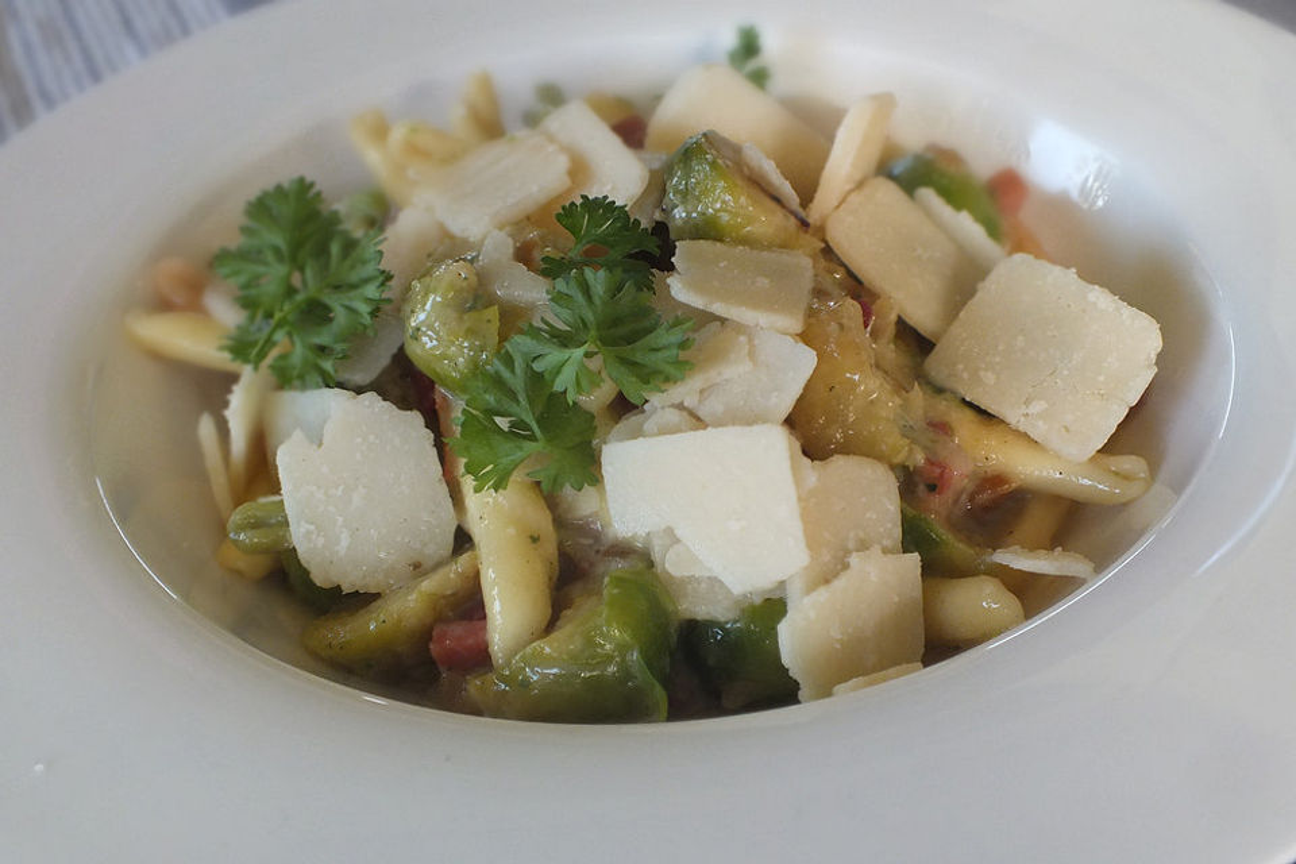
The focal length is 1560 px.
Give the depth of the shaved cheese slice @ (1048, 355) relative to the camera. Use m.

0.235 m.

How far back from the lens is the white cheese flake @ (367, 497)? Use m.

0.232 m.

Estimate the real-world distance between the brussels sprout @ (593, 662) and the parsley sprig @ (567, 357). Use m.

0.043 m.

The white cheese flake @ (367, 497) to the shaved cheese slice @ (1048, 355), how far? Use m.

0.104 m.

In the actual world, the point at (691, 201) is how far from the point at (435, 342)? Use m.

0.045 m.

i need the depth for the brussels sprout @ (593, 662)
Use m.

0.216 m.

